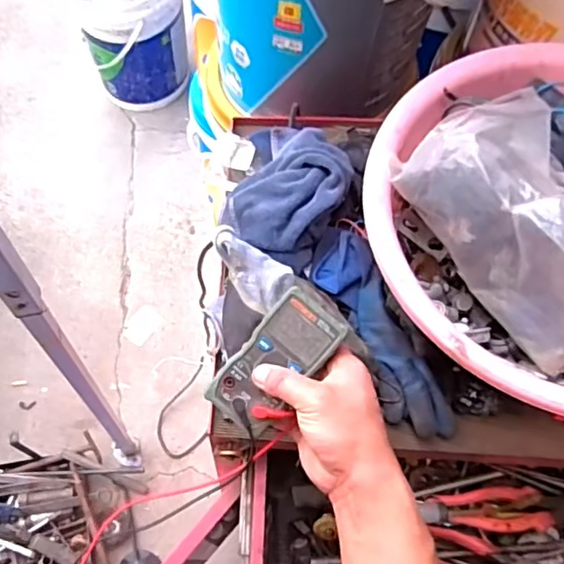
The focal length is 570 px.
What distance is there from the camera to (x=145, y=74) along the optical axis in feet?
4.877

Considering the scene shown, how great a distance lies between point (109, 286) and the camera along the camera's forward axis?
1.404 m

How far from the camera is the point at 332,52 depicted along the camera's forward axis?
2.364 feet

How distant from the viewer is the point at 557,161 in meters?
0.502

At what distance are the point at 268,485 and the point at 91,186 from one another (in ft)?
3.721

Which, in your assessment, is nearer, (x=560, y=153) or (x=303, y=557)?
(x=560, y=153)

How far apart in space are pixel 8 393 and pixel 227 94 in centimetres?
87.2

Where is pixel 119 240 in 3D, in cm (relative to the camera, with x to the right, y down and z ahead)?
(-43.0, -10.1, 145.9)

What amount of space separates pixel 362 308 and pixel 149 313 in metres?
0.903

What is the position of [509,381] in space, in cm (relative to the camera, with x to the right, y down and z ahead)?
(17.1, 8.1, 47.1)

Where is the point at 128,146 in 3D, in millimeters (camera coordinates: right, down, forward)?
(-429, -358, 1564)

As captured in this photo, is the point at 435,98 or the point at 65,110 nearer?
the point at 435,98

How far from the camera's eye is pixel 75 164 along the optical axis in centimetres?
153.3

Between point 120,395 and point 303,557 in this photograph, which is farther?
point 120,395

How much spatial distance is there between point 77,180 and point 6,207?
0.198 meters

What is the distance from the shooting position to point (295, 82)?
750mm

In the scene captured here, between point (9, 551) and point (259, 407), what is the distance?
931 mm

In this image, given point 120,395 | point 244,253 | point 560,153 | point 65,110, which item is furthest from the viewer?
point 65,110

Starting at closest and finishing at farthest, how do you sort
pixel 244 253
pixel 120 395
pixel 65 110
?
pixel 244 253 < pixel 120 395 < pixel 65 110

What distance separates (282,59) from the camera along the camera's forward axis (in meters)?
0.693

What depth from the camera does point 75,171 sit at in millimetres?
1526

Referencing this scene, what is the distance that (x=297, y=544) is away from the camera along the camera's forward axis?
2.018 ft

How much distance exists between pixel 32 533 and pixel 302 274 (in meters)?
0.878
